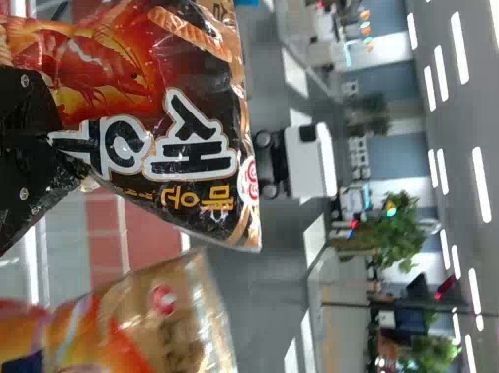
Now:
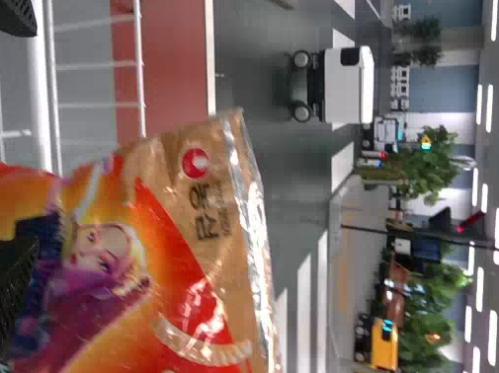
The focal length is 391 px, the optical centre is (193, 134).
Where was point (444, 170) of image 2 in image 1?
[412, 235]
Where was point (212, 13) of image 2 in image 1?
hidden
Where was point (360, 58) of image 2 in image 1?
[317, 135]
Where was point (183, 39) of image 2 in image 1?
hidden
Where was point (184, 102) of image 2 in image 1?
hidden
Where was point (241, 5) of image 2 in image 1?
hidden
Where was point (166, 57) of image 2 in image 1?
hidden
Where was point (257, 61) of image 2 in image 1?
hidden
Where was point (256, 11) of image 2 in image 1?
hidden
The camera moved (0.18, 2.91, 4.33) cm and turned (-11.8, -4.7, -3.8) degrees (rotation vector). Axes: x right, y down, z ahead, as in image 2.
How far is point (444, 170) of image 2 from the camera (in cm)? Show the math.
Match in image 1: (412, 235)
Lens distortion: small
Corrected for the turn = (412, 235) rotated by (11.8, 4.7, 3.8) degrees = (443, 171)
Shift in x = 443 − 444 = -1 px, too small to triangulate
Depth by eye ≈ 659.0 cm
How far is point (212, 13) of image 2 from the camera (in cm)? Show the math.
Match in image 1: hidden, so can't triangulate
Depth by eye ≈ 256.3 cm
